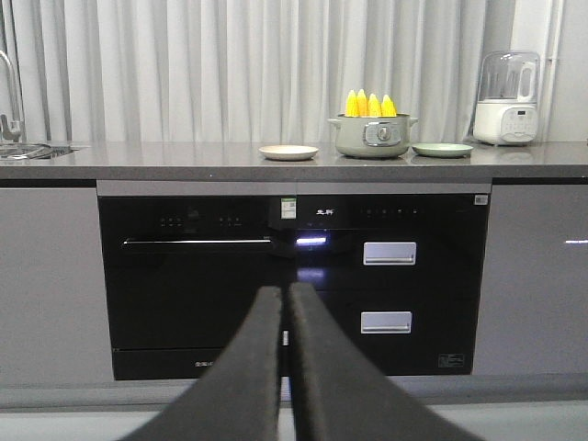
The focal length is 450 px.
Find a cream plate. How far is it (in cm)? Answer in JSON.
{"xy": [272, 152], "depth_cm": 150.5}
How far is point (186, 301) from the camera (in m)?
1.405
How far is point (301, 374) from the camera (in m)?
0.088
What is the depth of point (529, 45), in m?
1.880
